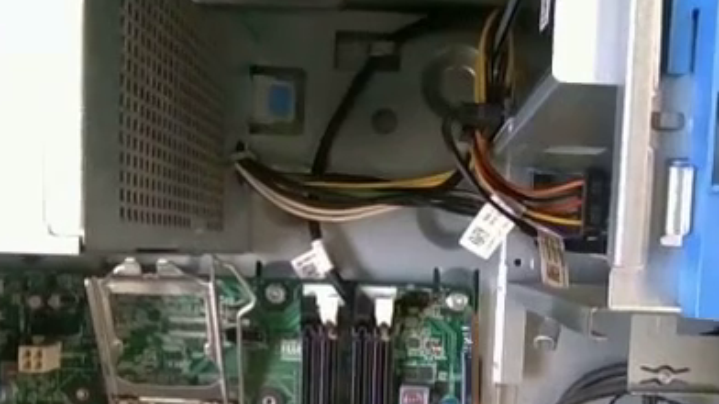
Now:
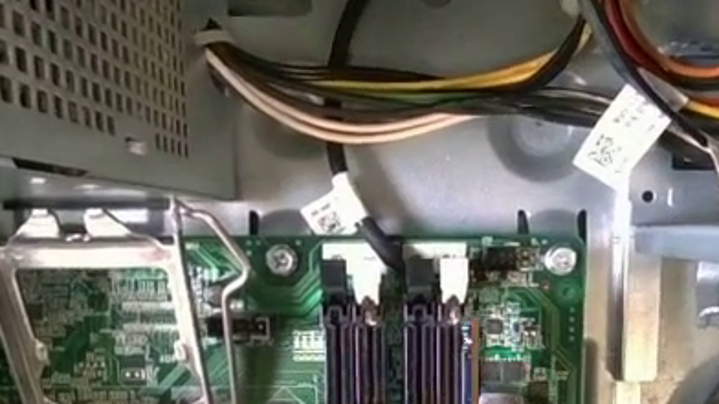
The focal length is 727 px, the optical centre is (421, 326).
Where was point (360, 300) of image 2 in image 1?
[324, 322]
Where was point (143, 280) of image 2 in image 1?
[185, 303]
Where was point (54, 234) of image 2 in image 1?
[137, 273]
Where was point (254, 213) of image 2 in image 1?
[259, 262]
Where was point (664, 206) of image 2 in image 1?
[527, 269]
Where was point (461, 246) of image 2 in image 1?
[392, 290]
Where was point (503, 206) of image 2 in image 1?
[424, 264]
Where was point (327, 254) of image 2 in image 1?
[306, 291]
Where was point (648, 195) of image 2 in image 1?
[518, 261]
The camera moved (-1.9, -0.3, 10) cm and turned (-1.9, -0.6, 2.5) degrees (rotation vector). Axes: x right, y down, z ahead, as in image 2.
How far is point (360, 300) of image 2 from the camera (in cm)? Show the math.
In image 1: (324, 322)
Lens distortion: small
Corrected for the turn = (324, 322) rotated by (1.9, 0.6, -2.5) degrees = (331, 302)
Parallax in x = 331 − 360 = -29 px
Pixels from centre = 331 − 421 = -90 px
Depth = (focal length × move right − pixels from centre × move ahead) ÷ parallax = (727 × (-1.9) − (-90) × 10) ÷ (-29) = (-1381.3 − (-900)) ÷ (-29) = -481.3 ÷ (-29) = 16.6 cm
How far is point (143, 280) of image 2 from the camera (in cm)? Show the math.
In image 1: (185, 303)
Lens distortion: small
Corrected for the turn = (185, 303) rotated by (1.9, 0.6, -2.5) degrees = (192, 289)
Parallax in x = 192 − 143 = 49 px
Pixels from centre = 192 − 421 = -229 px
Depth = (focal length × move right − pixels from centre × move ahead) ÷ parallax = (727 × (-1.9) − (-229) × 10) ÷ 49 = (-1381.3 − (-2290)) ÷ 49 = 908.7 ÷ 49 = 18.5 cm
